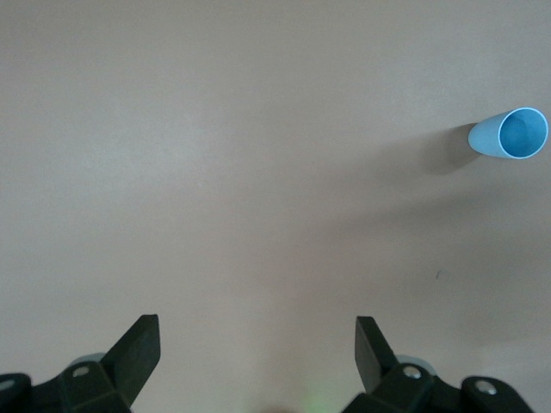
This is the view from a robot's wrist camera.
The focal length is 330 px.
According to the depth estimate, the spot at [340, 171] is 62.2 cm from the camera.
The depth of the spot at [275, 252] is 64.7 cm.
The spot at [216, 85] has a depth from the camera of 59.5 cm.
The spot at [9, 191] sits 62.5 cm from the camera.
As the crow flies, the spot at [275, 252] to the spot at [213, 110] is 28.9 cm.
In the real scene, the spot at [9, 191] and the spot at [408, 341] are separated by 83.5 cm, point to point.
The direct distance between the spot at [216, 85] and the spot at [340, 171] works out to 27.4 cm.
